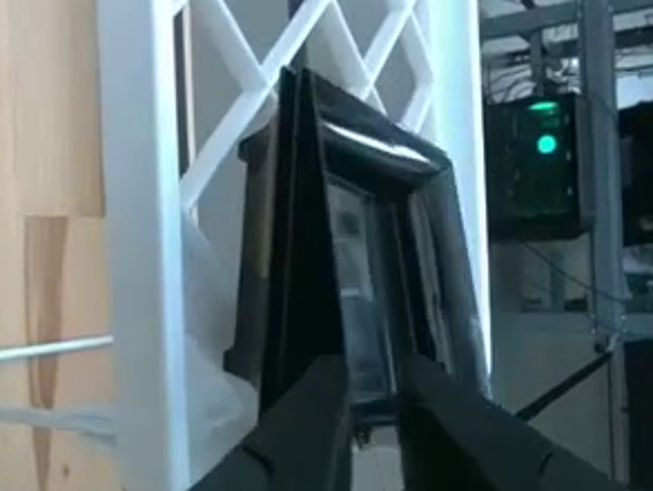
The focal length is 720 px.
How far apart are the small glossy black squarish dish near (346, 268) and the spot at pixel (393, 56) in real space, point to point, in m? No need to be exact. 0.1 m.
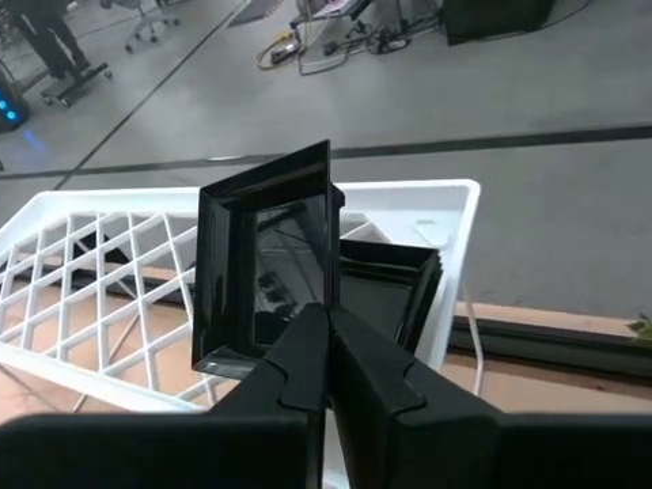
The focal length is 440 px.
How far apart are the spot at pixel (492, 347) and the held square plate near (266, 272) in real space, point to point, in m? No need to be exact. 0.2 m.
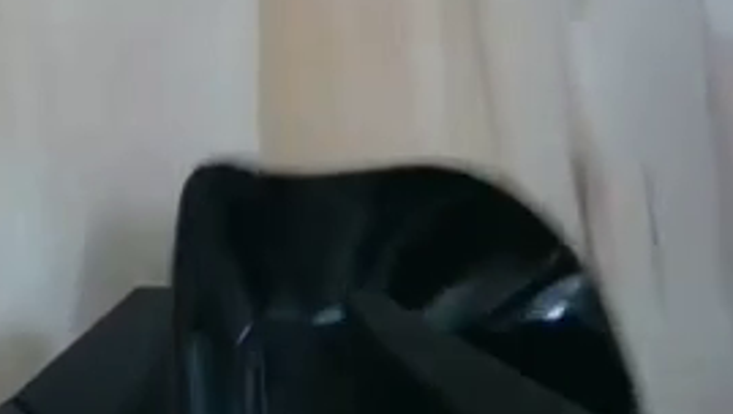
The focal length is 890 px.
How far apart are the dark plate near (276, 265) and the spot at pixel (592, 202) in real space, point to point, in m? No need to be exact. 0.1 m.
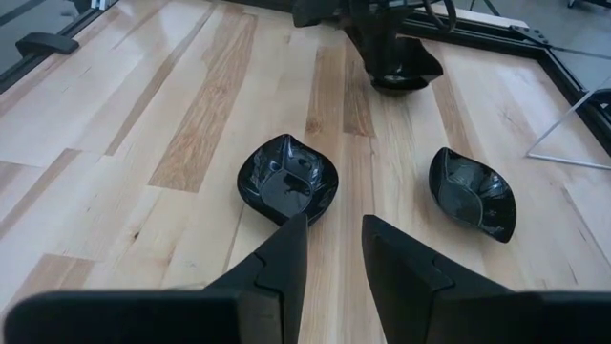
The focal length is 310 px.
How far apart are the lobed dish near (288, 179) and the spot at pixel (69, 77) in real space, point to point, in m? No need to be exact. 0.3 m.
